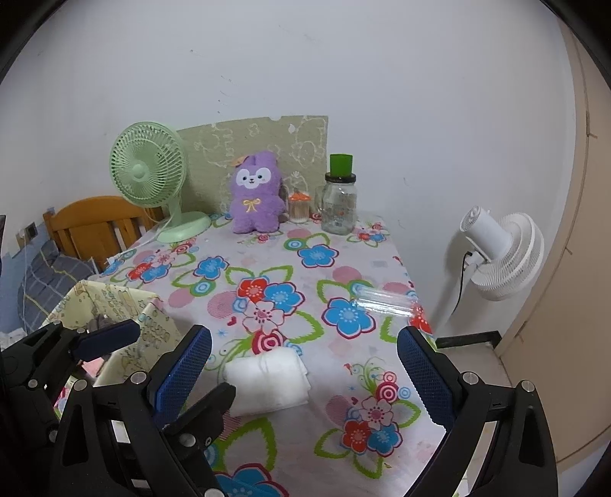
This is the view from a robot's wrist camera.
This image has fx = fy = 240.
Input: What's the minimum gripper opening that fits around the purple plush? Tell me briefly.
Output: The purple plush is roughly 12.1 centimeters across.
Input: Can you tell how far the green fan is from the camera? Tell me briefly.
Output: The green fan lies at roughly 39.0 centimeters from the camera.
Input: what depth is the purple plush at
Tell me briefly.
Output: The purple plush lies at roughly 54.4 centimeters from the camera.
